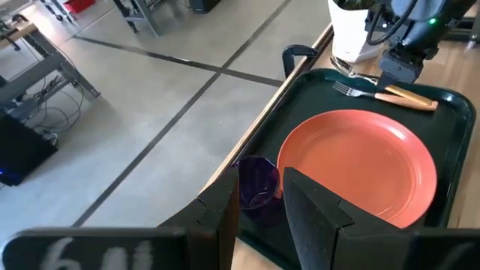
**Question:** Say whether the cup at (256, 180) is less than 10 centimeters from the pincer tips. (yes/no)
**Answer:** No.

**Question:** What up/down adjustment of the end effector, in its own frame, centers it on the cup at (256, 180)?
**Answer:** 16.2 centimeters down.

